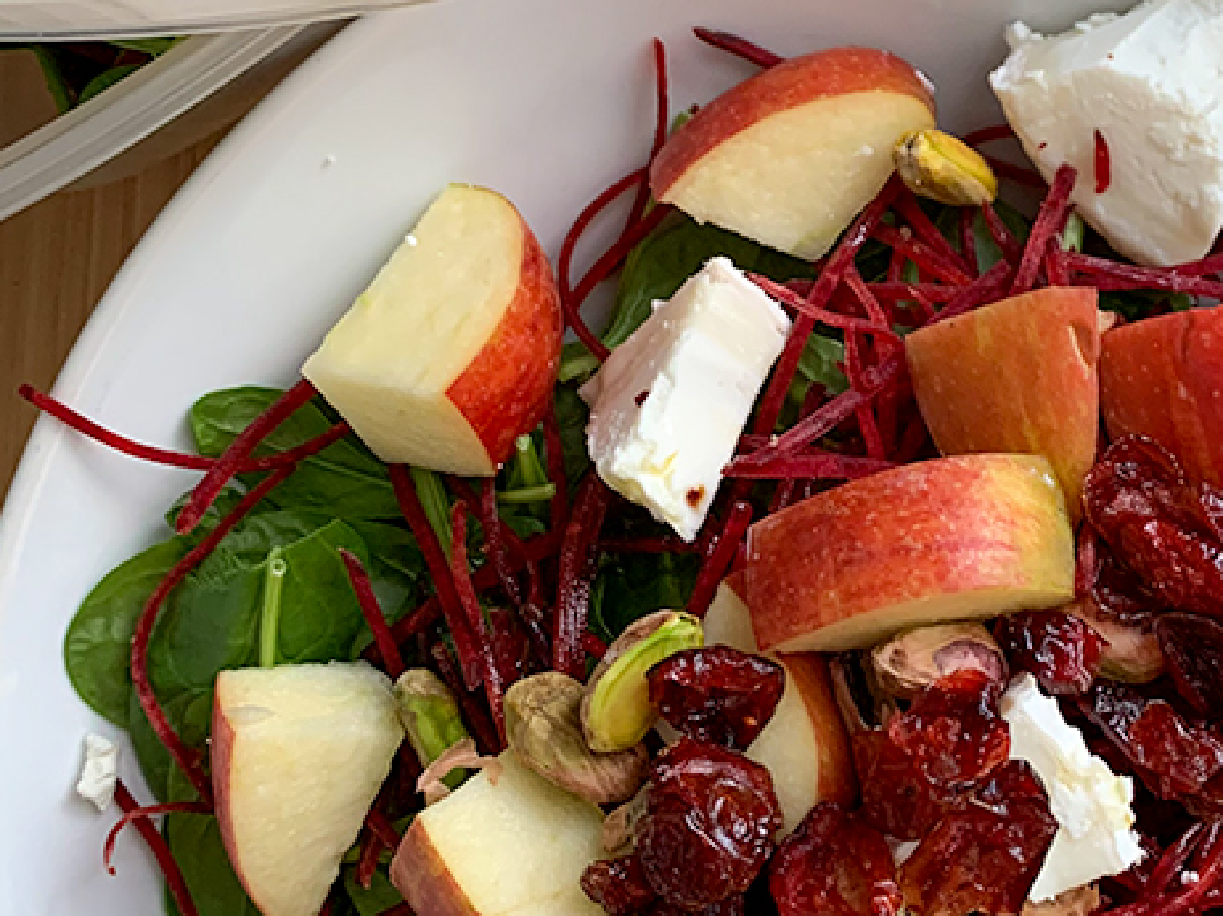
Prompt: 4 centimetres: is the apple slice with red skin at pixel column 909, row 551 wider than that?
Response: Nope

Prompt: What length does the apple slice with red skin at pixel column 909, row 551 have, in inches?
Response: The overall length of the apple slice with red skin at pixel column 909, row 551 works out to 1.4 inches.

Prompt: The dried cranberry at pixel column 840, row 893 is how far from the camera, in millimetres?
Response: The dried cranberry at pixel column 840, row 893 sits 359 millimetres from the camera.

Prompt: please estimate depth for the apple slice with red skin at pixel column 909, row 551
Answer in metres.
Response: The depth of the apple slice with red skin at pixel column 909, row 551 is 0.364 metres.

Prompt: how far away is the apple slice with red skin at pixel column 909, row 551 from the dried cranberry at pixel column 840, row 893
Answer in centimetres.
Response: The actual distance between the dried cranberry at pixel column 840, row 893 and the apple slice with red skin at pixel column 909, row 551 is close to 3.7 centimetres.

